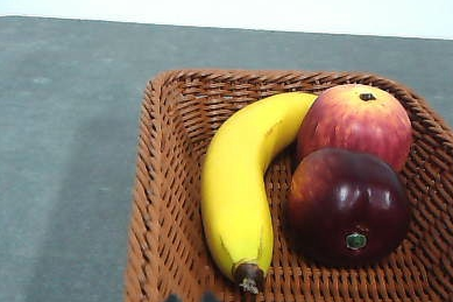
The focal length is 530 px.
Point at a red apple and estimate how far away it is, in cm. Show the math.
Location: (362, 118)
Edge pixels: (305, 119), (411, 131)
Span in the image = sqrt((411 - 305)^2 + (131 - 119)^2) = 107 px
True span ≈ 6.3 cm
Depth = focal length * true span / span in the image = 530 * 6.3 / 107 = 31.2 cm
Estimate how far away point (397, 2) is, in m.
0.678
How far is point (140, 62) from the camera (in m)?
0.576
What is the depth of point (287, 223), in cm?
32.3
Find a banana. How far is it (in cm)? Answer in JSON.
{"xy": [235, 213], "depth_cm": 27.0}
